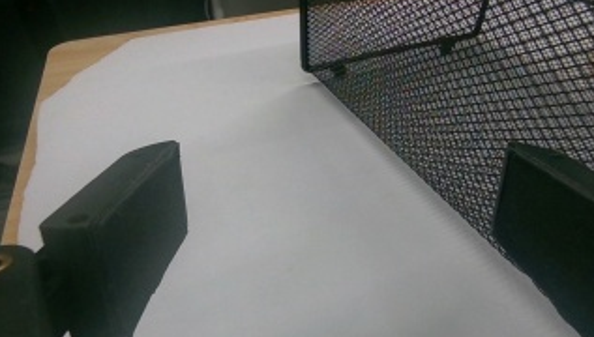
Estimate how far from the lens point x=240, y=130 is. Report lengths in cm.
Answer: 26.8cm.
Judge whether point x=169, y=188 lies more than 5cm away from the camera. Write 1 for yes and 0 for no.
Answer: 1
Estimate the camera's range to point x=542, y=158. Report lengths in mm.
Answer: 88mm.
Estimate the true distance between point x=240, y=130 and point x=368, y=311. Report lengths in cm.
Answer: 15.1cm.
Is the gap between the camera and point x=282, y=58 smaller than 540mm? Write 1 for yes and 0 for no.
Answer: 1
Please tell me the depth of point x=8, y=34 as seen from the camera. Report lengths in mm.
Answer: 1193mm.
